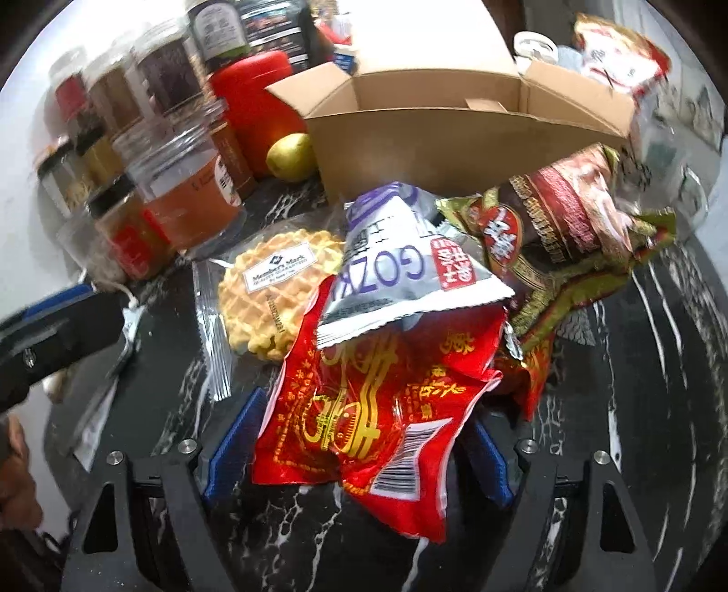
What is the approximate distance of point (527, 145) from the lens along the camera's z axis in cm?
13.1

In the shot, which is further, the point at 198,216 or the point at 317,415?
the point at 198,216

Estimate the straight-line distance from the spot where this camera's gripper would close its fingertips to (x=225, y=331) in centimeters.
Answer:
8.3

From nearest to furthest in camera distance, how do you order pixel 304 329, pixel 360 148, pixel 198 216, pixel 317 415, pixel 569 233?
pixel 569 233, pixel 317 415, pixel 304 329, pixel 360 148, pixel 198 216

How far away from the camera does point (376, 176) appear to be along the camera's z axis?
0.177 metres

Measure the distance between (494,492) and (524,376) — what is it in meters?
0.048

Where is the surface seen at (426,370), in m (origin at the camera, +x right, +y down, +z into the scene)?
(0.025, 0.022, 0.102)

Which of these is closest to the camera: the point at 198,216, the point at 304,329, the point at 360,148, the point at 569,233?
the point at 569,233

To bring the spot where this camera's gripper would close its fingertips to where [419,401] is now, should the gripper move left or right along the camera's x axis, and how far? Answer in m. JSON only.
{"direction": "right", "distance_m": 0.020}

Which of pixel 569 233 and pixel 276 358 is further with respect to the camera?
pixel 276 358

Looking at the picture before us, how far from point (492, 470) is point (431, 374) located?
43 mm

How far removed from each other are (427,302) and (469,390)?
0.032 meters

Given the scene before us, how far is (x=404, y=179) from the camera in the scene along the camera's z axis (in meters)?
0.174

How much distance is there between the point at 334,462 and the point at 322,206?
0.207 metres

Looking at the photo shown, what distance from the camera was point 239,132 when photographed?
243mm

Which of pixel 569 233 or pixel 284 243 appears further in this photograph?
pixel 284 243

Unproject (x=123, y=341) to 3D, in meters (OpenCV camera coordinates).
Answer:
(-0.194, 0.025, 0.170)

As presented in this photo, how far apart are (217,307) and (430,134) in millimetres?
167

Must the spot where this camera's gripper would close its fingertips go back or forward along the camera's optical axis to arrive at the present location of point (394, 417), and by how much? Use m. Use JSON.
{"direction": "back", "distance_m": 0.032}

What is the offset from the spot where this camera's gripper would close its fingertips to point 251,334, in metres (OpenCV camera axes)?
(-0.056, -0.024, 0.008)

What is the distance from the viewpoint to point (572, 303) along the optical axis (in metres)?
0.085

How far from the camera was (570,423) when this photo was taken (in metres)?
0.098

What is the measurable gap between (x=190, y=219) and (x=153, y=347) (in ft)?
0.357

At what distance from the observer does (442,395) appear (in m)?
0.089

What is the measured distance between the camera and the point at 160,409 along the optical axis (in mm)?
142

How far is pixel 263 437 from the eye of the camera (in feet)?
0.335

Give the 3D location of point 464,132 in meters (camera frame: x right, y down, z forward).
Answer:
(0.064, -0.107, 0.135)
